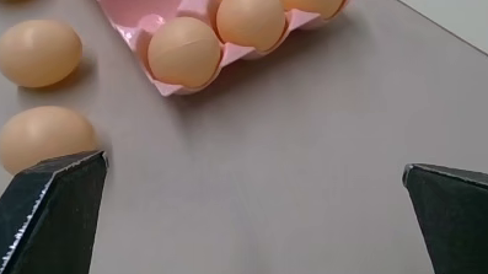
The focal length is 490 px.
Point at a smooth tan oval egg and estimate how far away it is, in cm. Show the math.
Position in the image: (184, 49)
Endpoints: (150, 43), (219, 60)
Apparent size = sqrt((219 - 150)^2 + (60 - 43)^2) = 71 px
True size: about 3.8 cm
Distance from the camera = focal length * true size / apparent size = 490 * 3.8 / 71 = 26.2 cm
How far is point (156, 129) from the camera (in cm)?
26.9
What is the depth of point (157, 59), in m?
0.252
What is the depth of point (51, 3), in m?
0.341
